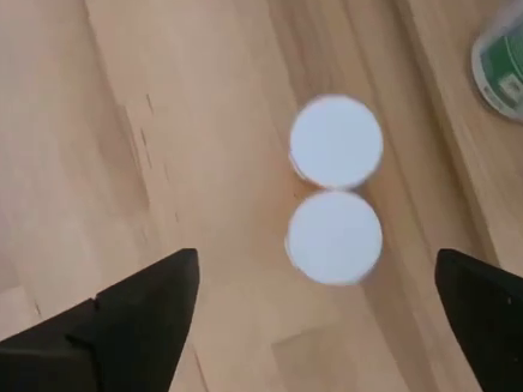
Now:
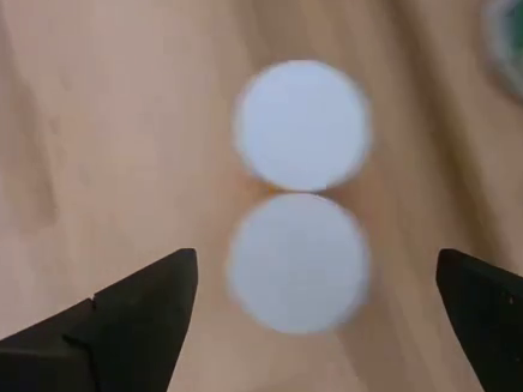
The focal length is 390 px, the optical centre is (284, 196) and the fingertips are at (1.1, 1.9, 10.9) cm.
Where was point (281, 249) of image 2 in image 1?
[325, 229]
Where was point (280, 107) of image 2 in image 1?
[319, 131]
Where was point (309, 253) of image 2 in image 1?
[343, 231]
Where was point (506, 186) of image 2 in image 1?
[486, 180]
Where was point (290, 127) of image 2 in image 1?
[328, 145]
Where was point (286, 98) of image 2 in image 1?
[323, 126]
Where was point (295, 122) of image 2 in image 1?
[331, 142]
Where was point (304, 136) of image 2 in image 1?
[337, 151]
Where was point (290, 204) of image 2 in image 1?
[330, 198]
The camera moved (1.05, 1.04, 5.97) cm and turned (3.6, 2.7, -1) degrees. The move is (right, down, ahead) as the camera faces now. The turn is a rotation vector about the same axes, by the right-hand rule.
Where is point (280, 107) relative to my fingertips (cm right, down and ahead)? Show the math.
In image 1: (319, 131)
Lens distortion: small
Without the rotation = (319, 131) rotated by (-3.6, -2.7, 1) degrees = (301, 157)
Parallax in y = 157 − 107 = 50 px
Pixels from centre = 157 − 196 = -39 px
Depth = (focal length × move down − pixels from centre × move ahead) ÷ parallax = (390 × 1.04 − (-39) × 5.97) ÷ 50 = (405.6 − (-232.83)) ÷ 50 = 638.43 ÷ 50 = 12.8 cm
Right of the camera = (x − centre x) × depth ÷ focal length = (280 − 284) × 12.8 ÷ 390 = -0.1 cm
Down from the camera = (y − centre y) × depth ÷ focal length = (107 − 196) × 12.8 ÷ 390 = -2.9 cm
From the fingertips = (right, down, depth) − fingertips = (-0.1, -2.9, 12.8) − (1.1, 1.9, 10.9) = (-1.2, -4.8, 1.9) cm
Between the fingers? no
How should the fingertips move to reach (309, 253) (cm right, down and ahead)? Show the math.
In image 1: (343, 231)
Lens distortion: small
Without the rotation = (343, 231) rotated by (-3.6, -2.7, 1) degrees = (324, 256)
Parallax in x = 324 − 309 = 15 px
Pixels from centre = 324 − 284 = 40 px
Depth = (focal length × move right − pixels from centre × move ahead) ÷ parallax = (390 × 1.05 − 40 × 5.97) ÷ 15 = (409.5 − 238.8) ÷ 15 = 170.7 ÷ 15 = 11.4 cm
Right of the camera = (x − centre x) × depth ÷ focal length = (309 − 284) × 11.4 ÷ 390 = 0.7 cm
Down from the camera = (y − centre y) × depth ÷ focal length = (253 − 196) × 11.4 ÷ 390 = 1.7 cm
From the fingertips = (right, down, depth) − fingertips = (0.7, 1.7, 11.4) − (1.1, 1.9, 10.9) = (-0.4, -0.2, 0.5) cm
Between the fingers? maybe
